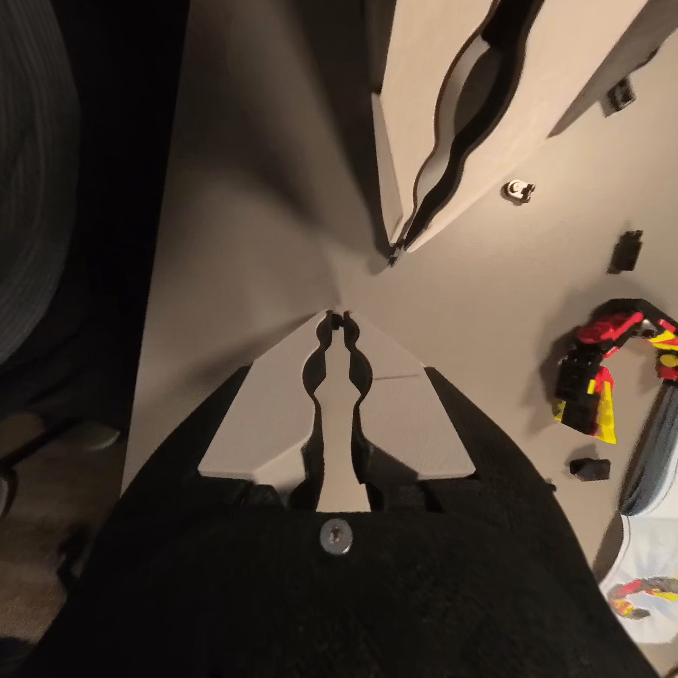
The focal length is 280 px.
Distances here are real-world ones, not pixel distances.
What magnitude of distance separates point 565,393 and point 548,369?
0.65 inches

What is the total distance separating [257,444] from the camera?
0.071m

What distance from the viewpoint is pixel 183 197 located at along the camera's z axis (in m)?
0.140

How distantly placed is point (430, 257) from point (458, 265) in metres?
0.017

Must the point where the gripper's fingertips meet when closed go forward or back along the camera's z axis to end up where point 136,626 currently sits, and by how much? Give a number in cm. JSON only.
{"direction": "back", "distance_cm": 11.3}

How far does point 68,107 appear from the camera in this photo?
0.519 feet

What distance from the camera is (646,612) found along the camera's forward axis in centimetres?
23.3

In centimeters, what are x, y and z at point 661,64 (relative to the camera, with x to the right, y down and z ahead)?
(16.4, -13.9, 14.5)

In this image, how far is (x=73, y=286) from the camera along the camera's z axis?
7.61 inches

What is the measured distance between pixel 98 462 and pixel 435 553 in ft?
3.833

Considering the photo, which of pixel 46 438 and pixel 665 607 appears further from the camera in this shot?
pixel 46 438

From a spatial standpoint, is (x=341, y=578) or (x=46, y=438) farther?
(x=46, y=438)

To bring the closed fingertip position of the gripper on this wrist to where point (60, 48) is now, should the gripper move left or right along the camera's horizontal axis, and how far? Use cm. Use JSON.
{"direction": "left", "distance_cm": 14.7}

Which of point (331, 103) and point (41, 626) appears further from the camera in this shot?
point (41, 626)

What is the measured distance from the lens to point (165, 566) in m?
0.047

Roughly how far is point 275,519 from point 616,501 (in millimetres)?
280

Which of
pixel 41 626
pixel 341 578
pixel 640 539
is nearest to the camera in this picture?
pixel 341 578

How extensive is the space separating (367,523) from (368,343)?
0.212ft

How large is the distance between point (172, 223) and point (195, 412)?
10.9 cm

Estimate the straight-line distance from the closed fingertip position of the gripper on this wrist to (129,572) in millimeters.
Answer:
123

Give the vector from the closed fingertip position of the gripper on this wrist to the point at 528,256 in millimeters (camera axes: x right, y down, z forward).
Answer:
(108, -34, 8)

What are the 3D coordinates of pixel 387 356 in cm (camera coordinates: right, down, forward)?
(1.7, 0.6, 10.1)

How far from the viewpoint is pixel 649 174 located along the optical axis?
15.7cm

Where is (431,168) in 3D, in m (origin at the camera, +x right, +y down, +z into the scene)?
(0.048, -0.089, 0.149)

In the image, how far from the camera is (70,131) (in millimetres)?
162

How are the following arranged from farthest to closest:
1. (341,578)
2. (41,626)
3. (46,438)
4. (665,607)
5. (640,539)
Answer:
(41,626), (46,438), (665,607), (640,539), (341,578)

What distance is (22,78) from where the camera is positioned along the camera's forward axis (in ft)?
0.451
